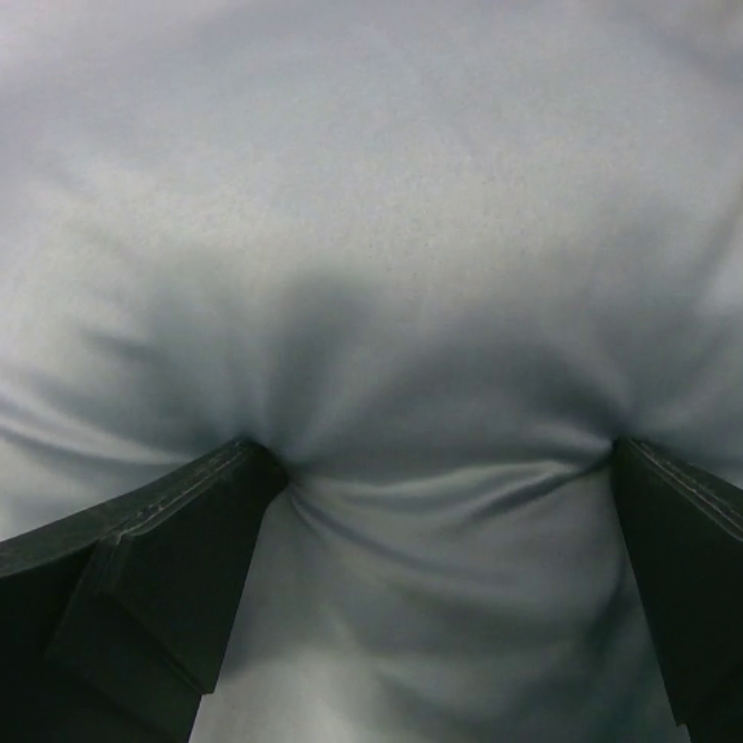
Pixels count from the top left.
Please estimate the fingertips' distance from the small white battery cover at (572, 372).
No small white battery cover in view, so I can't say.

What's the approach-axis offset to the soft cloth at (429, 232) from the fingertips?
2.1 centimetres

